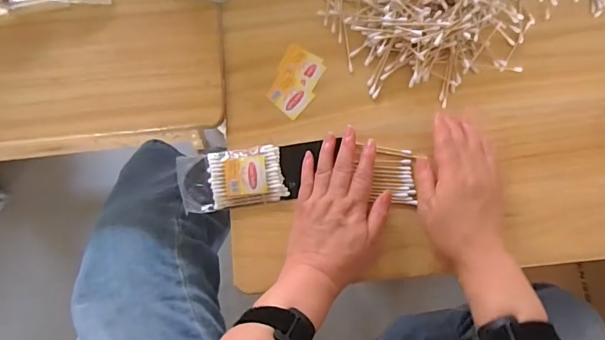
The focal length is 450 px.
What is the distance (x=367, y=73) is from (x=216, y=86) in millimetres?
171

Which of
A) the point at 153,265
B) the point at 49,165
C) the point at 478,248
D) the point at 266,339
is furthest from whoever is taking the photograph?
the point at 49,165

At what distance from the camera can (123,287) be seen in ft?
1.669

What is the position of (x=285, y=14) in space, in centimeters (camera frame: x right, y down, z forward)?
(-1.9, -18.2, 52.6)

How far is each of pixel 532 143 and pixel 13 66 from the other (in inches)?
22.81

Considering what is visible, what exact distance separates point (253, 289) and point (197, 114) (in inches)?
7.86

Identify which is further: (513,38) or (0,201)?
(0,201)

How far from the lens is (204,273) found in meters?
0.574

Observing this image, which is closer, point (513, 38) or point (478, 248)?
point (478, 248)

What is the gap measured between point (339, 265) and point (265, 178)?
123 millimetres

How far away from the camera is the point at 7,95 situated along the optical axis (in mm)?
510

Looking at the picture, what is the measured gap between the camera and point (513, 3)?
0.498 m

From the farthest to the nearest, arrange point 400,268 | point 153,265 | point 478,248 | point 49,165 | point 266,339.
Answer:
1. point 49,165
2. point 153,265
3. point 400,268
4. point 478,248
5. point 266,339

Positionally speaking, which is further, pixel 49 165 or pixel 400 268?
pixel 49 165

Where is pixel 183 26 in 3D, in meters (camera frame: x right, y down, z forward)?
(-0.135, -0.165, 0.525)

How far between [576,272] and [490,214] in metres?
0.365

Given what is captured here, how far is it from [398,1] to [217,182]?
0.914 ft

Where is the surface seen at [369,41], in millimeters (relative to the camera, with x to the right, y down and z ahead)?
(78, -147, 508)

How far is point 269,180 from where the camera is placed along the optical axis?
19.09 inches

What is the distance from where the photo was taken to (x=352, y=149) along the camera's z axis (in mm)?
480

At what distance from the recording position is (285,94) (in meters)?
0.511

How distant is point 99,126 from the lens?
19.93 inches

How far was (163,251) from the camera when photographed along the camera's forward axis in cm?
53.7
